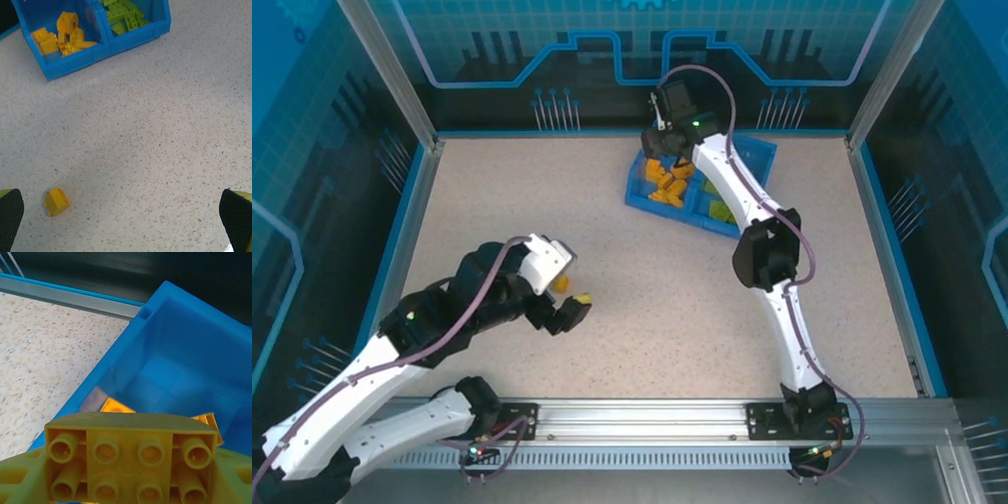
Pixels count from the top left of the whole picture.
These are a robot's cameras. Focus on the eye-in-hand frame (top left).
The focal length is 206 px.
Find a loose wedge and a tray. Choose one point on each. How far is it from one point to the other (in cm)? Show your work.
Loose wedge: at (57, 201), depth ≈ 31.8 cm
Tray: at (76, 59), depth ≈ 43.3 cm
Gap in the image plane ≈ 25.9 cm
Depth gap = 43.3 − 31.8 = 11.5 cm
Distance = √(gap in the image plane² + depth gap²) = √(25.9² + 11.5²) = 28.3 cm
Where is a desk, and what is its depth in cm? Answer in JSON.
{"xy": [160, 131], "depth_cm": 39.3}
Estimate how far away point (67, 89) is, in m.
0.46
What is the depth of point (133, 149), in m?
0.38
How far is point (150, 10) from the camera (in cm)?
49.8
